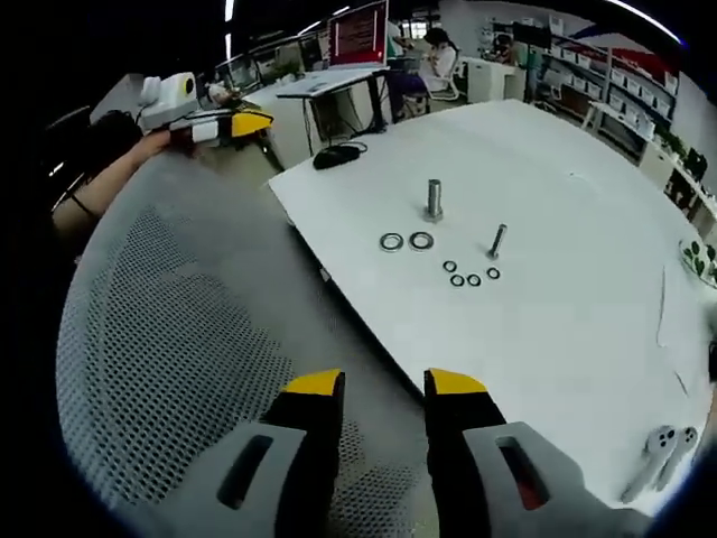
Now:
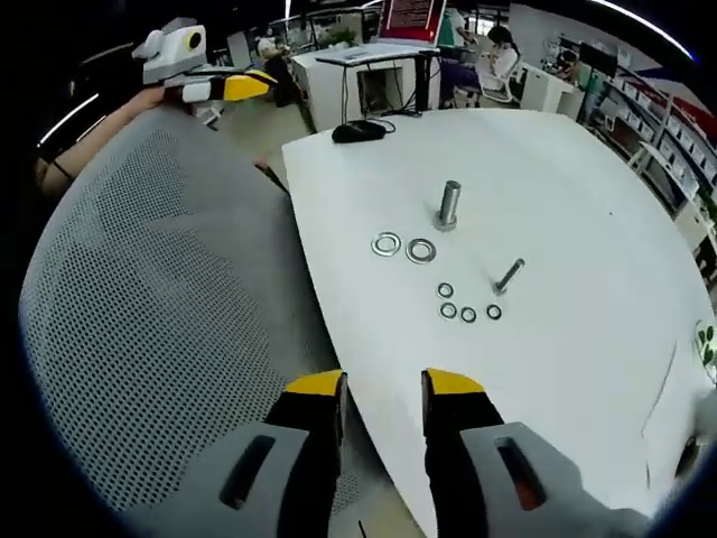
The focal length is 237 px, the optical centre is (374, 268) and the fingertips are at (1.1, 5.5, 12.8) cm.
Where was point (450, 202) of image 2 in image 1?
[435, 197]
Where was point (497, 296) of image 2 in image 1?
[493, 260]
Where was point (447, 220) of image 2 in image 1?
[435, 212]
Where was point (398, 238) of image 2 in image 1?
[399, 236]
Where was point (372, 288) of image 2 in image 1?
[389, 279]
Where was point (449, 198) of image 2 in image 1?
[434, 194]
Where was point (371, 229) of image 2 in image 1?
[373, 234]
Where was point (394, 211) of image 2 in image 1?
[387, 215]
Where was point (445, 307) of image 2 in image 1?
[453, 279]
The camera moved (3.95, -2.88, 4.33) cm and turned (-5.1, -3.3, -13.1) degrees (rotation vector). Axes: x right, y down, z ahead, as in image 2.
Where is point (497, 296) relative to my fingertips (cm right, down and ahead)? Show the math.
In image 1: (493, 260)
Lens distortion: small
Without the rotation = (493, 260) rotated by (5.1, 3.3, 13.1) degrees = (512, 268)
Disparity in y = 268 - 296 = -28 px
Pixels from centre = 268 - 268 = 0 px
Depth = (focal length × move down - pixels from centre × move ahead) / disparity = (237 × (-2.88) - 0 × 4.33) / (-28) = (-682.56 - 0) / (-28) = -682.56 / (-28) = 24.4 cm
Right of the camera ≈ 14.1 cm
Down from the camera ≈ 3.2 cm
From the fingertips = (right, down, depth) - fingertips = (14.1, 3.2, 24.4) - (1.1, 5.5, 12.8) = (13.0, -2.3, 11.6) cm
Is that point where the fingertips would close? no
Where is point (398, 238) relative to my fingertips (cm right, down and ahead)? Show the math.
In image 1: (399, 236)
Lens distortion: small
Without the rotation = (399, 236) rotated by (5.1, 3.3, 13.1) degrees = (423, 222)
Disparity in x = 423 - 398 = 25 px
Pixels from centre = 423 - 374 = 49 px
Depth = (focal length × move right - pixels from centre × move ahead) / disparity = (237 × 3.95 - 49 × 4.33) / 25 = (936.15 - 212.17) / 25 = 723.98 / 25 = 29.0 cm
Right of the camera = (x - centre x) × depth / focal length = (398 - 374) × 29.0 / 237 = 2.9 cm
Down from the camera = (y - centre y) × depth / focal length = (238 - 268) × 29.0 / 237 = -3.7 cm
From the fingertips = (right, down, depth) - fingertips = (2.9, -3.7, 29.0) - (1.1, 5.5, 12.8) = (1.8, -9.2, 16.2) cm
Is that point where the fingertips would close? no
